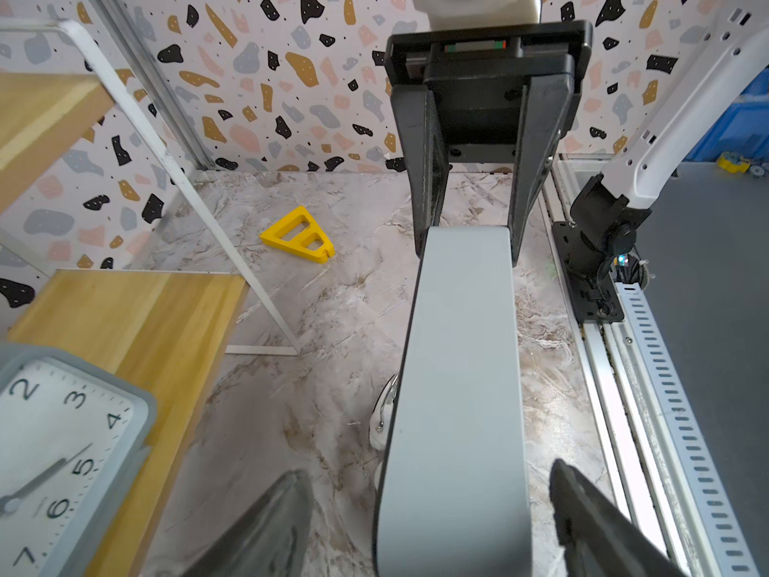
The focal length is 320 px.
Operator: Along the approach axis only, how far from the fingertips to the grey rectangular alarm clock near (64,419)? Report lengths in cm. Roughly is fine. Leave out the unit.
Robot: 8
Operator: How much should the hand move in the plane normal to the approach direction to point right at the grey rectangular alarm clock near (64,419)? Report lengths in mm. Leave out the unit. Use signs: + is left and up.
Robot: 222, -59
